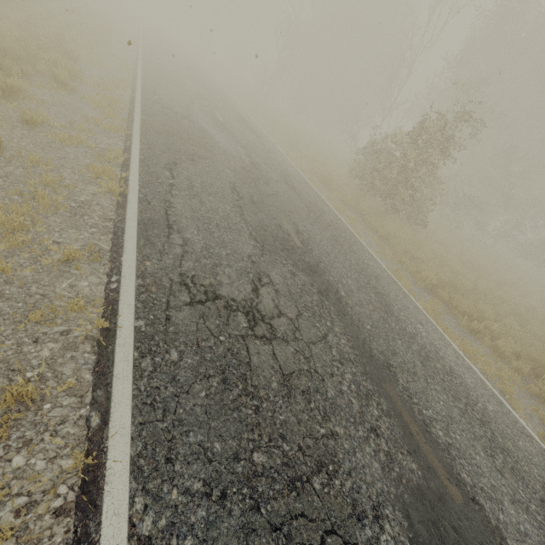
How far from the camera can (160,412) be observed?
259cm

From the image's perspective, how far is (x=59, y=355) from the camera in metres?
2.70

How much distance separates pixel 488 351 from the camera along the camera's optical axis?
25.9 ft

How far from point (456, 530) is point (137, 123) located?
10640 mm

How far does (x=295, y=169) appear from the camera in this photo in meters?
13.3

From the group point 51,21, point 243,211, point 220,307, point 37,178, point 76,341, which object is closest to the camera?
point 76,341

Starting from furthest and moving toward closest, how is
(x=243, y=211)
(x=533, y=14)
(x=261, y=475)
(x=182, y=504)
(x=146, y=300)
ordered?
(x=533, y=14) > (x=243, y=211) > (x=146, y=300) > (x=261, y=475) > (x=182, y=504)

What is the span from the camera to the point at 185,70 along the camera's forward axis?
815 inches

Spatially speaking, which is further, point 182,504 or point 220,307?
point 220,307

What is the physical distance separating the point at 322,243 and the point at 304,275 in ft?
6.77

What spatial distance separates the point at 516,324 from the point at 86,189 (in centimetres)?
1415

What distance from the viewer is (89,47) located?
1248cm

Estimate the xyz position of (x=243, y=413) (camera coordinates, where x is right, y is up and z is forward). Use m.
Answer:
(-0.30, -1.51, 2.91)

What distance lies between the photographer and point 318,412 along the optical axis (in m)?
3.30

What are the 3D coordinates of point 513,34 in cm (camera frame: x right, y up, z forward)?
(1600, 1578, 1806)

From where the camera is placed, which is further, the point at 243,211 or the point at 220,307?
the point at 243,211

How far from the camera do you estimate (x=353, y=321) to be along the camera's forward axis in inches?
204

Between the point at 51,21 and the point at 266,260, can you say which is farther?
the point at 51,21

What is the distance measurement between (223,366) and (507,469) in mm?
4593

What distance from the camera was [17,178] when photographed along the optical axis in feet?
14.1

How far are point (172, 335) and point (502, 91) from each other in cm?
2776

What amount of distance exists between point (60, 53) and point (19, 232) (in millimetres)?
10653

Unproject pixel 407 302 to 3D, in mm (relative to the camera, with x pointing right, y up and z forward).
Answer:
(3606, -808, 7281)
